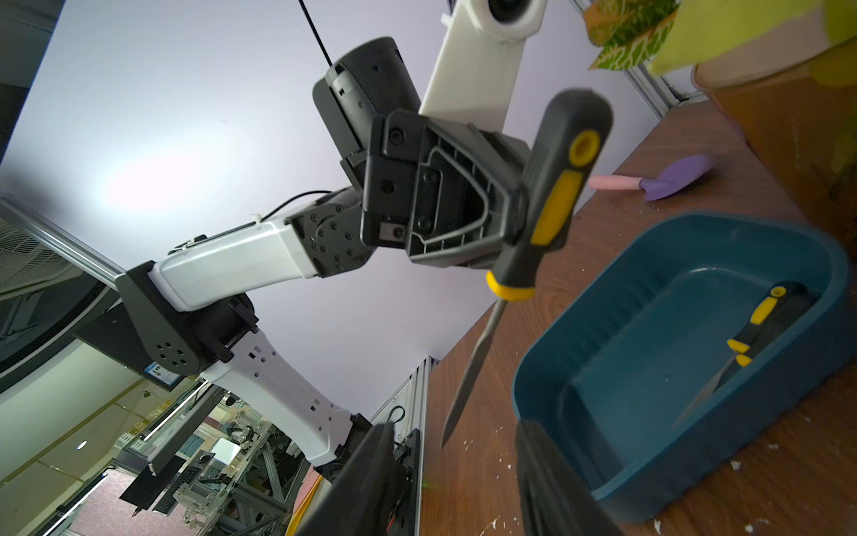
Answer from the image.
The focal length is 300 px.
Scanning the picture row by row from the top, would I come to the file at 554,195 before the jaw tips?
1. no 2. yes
2.
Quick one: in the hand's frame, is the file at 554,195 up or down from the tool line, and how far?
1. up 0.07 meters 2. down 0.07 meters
1.
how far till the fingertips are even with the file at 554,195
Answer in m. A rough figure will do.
0.03 meters
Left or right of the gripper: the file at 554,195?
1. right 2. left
1.
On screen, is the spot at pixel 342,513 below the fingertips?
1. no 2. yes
2.
